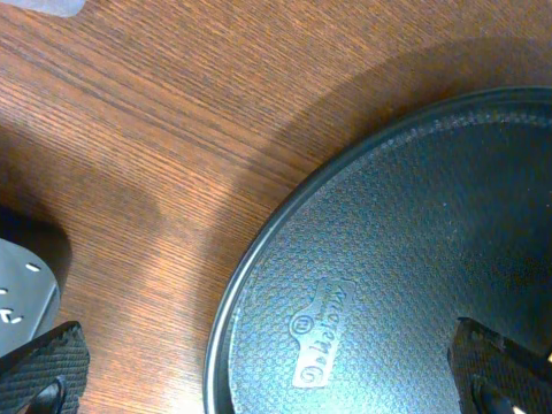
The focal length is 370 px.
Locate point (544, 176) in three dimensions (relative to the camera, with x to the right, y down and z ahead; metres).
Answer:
(0.174, -0.020, 0.243)

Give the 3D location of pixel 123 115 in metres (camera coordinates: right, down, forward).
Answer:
(-0.078, -0.047, 0.190)

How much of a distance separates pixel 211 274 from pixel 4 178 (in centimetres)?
12.1

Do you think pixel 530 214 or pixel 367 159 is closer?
pixel 367 159

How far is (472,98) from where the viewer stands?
0.675ft

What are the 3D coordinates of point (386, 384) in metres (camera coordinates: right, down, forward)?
(0.082, 0.131, 0.274)

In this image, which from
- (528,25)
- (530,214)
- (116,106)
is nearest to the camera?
(116,106)

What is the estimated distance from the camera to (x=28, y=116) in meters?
0.183

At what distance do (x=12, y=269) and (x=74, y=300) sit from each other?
37mm

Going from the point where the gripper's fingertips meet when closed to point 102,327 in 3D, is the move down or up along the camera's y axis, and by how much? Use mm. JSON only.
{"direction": "down", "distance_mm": 39}

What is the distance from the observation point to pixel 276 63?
195 millimetres

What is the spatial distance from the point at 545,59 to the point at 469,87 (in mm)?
49

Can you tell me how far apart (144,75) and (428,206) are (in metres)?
0.181

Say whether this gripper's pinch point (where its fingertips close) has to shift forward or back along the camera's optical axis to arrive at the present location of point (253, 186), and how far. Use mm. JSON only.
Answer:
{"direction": "forward", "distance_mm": 118}

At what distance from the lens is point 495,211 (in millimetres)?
244

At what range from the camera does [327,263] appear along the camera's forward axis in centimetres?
23.5

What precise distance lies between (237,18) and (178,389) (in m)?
0.229

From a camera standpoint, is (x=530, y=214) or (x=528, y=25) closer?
(x=528, y=25)

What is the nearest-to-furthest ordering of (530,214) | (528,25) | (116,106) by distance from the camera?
(116,106), (528,25), (530,214)

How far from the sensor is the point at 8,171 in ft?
0.622

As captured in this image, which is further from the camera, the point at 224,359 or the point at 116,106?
the point at 224,359

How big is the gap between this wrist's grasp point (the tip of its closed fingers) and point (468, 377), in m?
0.048

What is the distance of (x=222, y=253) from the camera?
0.731 feet

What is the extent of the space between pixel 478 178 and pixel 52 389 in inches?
9.49

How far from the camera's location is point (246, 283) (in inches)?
9.01

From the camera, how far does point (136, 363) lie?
0.236 meters

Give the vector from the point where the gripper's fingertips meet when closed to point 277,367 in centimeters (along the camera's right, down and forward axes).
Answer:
(0.3, 7.5, 15.8)
